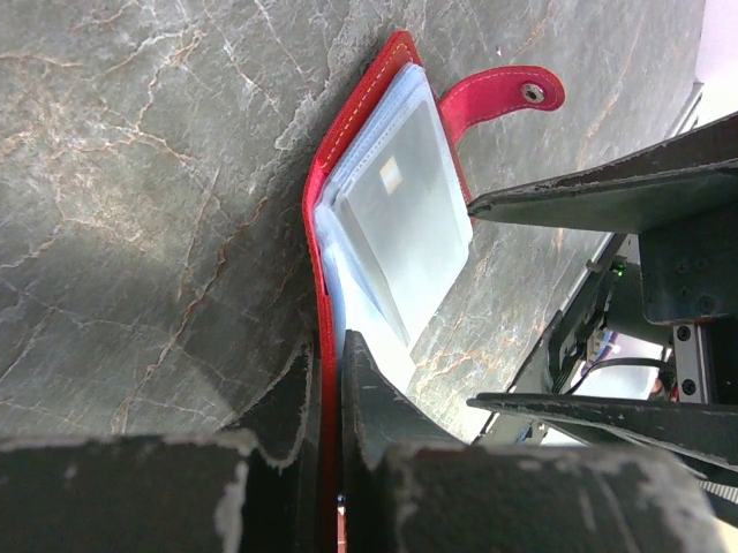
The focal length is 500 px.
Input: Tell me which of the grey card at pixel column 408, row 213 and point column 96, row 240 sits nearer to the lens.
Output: Point column 96, row 240
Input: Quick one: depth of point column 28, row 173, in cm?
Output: 10 cm
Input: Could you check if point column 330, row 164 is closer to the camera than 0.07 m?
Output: No
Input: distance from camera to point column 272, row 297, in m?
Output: 0.16 m
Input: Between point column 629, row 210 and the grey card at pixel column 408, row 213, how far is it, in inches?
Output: 3 in
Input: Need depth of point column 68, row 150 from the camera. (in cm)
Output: 10 cm
